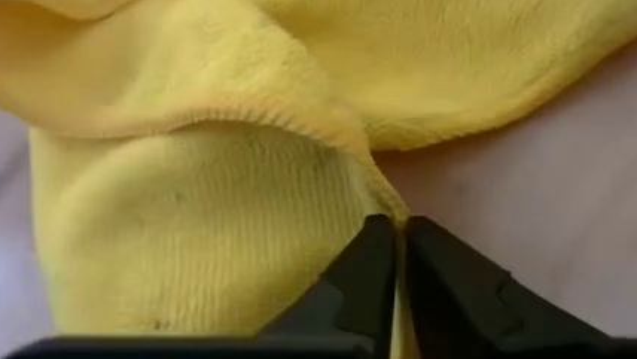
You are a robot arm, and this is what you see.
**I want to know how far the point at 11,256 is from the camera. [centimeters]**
around 14.7cm

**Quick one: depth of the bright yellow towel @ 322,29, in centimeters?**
around 12.7cm

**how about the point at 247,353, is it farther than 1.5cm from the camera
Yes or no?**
yes

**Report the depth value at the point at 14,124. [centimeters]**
around 16.6cm

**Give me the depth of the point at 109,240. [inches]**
around 4.7in

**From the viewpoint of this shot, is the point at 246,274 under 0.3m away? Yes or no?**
yes

